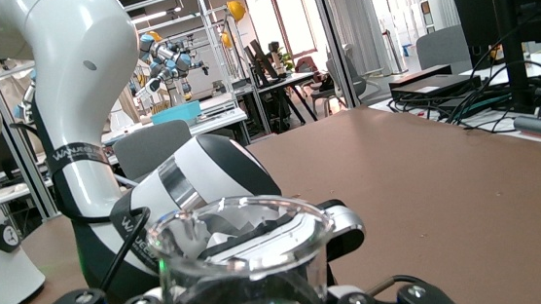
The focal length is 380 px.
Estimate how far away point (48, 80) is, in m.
0.389
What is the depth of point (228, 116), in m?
2.676
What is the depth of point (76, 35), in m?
0.395
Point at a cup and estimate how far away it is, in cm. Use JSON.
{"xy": [241, 259], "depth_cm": 10.3}
